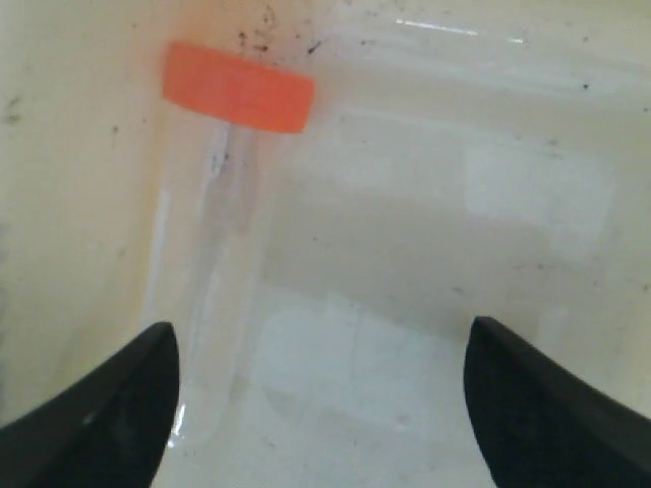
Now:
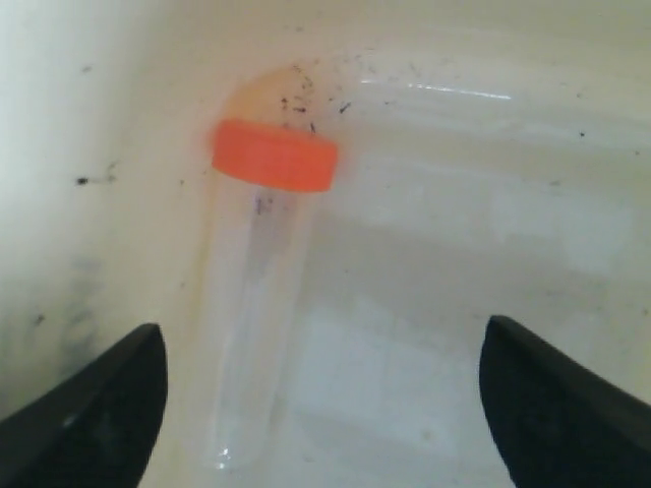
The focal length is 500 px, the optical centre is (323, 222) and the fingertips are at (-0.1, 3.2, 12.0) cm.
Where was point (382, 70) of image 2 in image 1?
[360, 3]
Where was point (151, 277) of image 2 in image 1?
[78, 245]
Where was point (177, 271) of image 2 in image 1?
[113, 237]
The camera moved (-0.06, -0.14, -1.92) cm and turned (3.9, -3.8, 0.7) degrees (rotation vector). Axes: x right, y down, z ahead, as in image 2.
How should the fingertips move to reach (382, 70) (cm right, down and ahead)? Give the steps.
Same point in image 1: (360, 3)
Lens distortion: small
Corrected for the turn = (360, 3) rotated by (-3.9, 3.8, -0.7) degrees = (390, 41)
Parallax in y = 41 − 70 = -29 px
Pixels from centre = 41 − 222 = -181 px
Depth = (focal length × move down − pixels from centre × move ahead) ÷ parallax = (500 × (-0.14) − (-181) × (-1.92)) ÷ (-29) = (-70 − 347.52) ÷ (-29) = -417.52 ÷ (-29) = 14.4 cm
Right of the camera = (x − centre x) × depth ÷ focal length = (382 − 323) × 14.4 ÷ 500 = 1.7 cm
Down from the camera = (y − centre y) × depth ÷ focal length = (70 − 222) × 14.4 ÷ 500 = -4.4 cm
From the fingertips = (right, down, depth) − fingertips = (1.7, -4.4, 14.4) − (-0.1, 3.2, 12.0) = (1.8, -7.6, 2.4) cm
Between the fingers? no
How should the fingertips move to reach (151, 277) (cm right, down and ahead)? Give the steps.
Same point in image 1: (78, 245)
Lens distortion: small
Corrected for the turn = (78, 245) rotated by (-3.9, 3.8, -0.7) degrees = (117, 281)
Parallax in x = 117 − 151 = -34 px
Pixels from centre = 117 − 323 = -206 px
Depth = (focal length × move right − pixels from centre × move ahead) ÷ parallax = (500 × (-0.06) − (-206) × (-1.92)) ÷ (-34) = (-30 − 395.52) ÷ (-34) = -425.52 ÷ (-34) = 12.5 cm
Right of the camera = (x − centre x) × depth ÷ focal length = (151 − 323) × 12.5 ÷ 500 = -4.3 cm
Down from the camera = (y − centre y) × depth ÷ focal length = (277 − 222) × 12.5 ÷ 500 = 1.4 cm
From the fingertips = (right, down, depth) − fingertips = (-4.3, 1.4, 12.5) − (-0.1, 3.2, 12.0) = (-4.2, -1.8, 0.5) cm
Between the fingers? maybe
